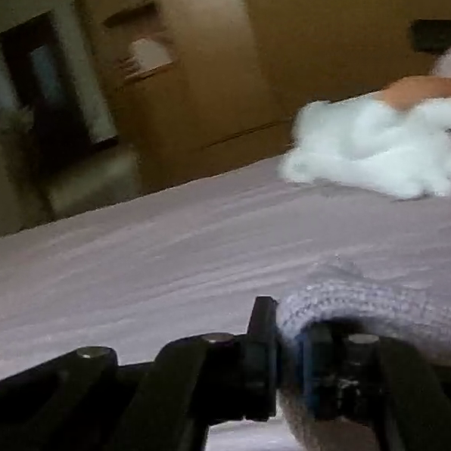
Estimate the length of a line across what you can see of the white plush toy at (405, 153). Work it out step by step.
True size ≈ 19.0 cm
Endpoints: (379, 93), (423, 195)
Apparent size = √((423 − 379)² + (195 − 93)²) = 111 px
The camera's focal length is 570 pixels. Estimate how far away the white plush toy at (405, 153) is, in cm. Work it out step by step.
Distance from the camera = focal length × true size / apparent size = 570 × 19.0 / 111 = 97.6 cm
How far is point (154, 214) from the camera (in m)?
1.405
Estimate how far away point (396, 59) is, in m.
2.655
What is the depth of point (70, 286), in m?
1.038
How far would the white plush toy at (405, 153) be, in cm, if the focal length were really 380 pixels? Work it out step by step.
Distance from the camera = focal length × true size / apparent size = 380 × 19.0 / 111 = 65.0 cm
